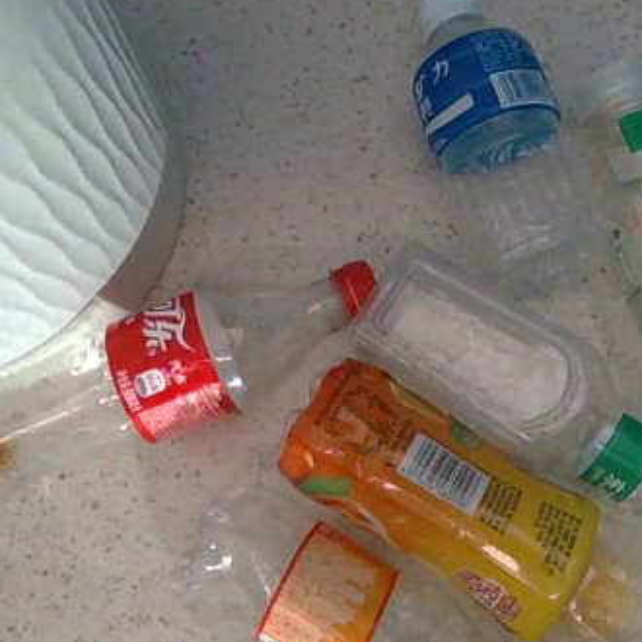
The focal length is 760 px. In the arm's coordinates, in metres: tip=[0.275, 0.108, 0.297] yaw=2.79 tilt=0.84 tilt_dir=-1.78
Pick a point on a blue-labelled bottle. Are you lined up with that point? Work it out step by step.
Blue-labelled bottle: at (489, 109)
Spot straight below the gripper: (388, 534)
Gap right in the image ≈ 0.057 m
Gap up in the image ≈ 0.181 m
Image right, in the arm's axes = (cos(yaw), sin(yaw)) = (cos(2.79), sin(2.79)) = (-0.939, 0.344)
Image up, in the arm's axes = (-sin(yaw), cos(yaw)) = (-0.344, -0.939)
Move = gap right × image right + gap up × image up = 0.057 × (-0.939, 0.344) + 0.181 × (-0.344, -0.939) = (-0.116, -0.150) m
New position = tip + move = (0.275, 0.108) + (-0.116, -0.150) = (0.159, -0.042) m
Distance to move = √((-0.116)² + (-0.150)²) = 0.190 m
Lined up (within 0.02 m)? 0.190 ≥ 0.02, so no
